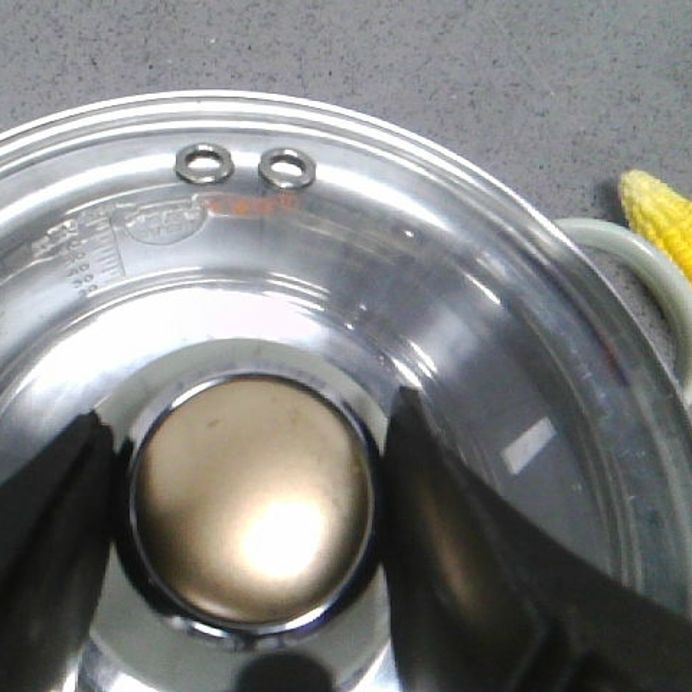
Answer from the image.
From this photo, how wide is the round metal knob? Roughly is fine.
roughly 4 cm
Say which is more distant from the camera: the round metal knob or the corn.
The corn.
distance the round metal knob @ (251, 477) and the corn @ (684, 245)
Roughly is fine.
Straight line: 30 cm.
